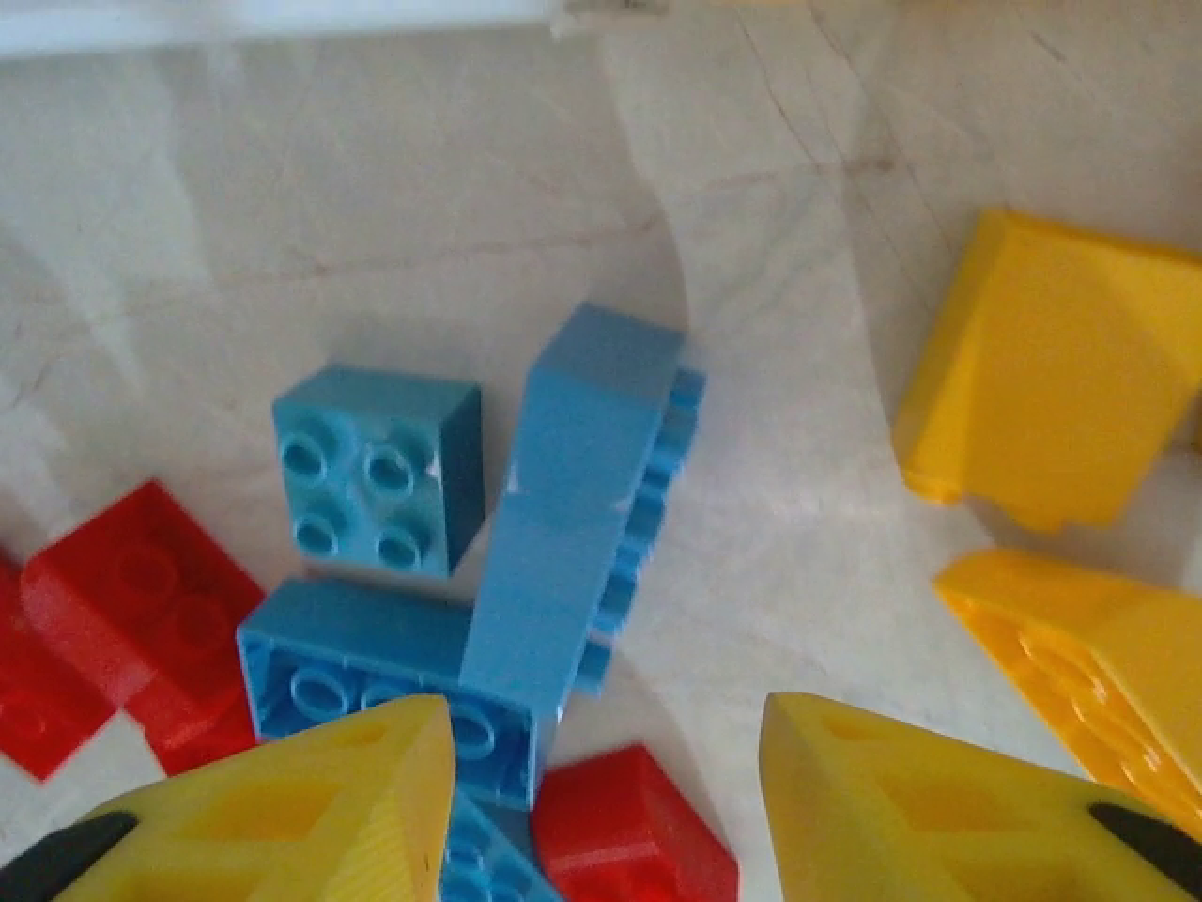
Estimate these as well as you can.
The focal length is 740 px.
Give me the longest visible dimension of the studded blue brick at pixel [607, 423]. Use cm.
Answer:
6.8cm
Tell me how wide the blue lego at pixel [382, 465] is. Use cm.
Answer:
3.6cm
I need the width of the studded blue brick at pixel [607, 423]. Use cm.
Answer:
2.4cm
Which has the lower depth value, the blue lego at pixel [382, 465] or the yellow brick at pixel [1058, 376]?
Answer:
the yellow brick
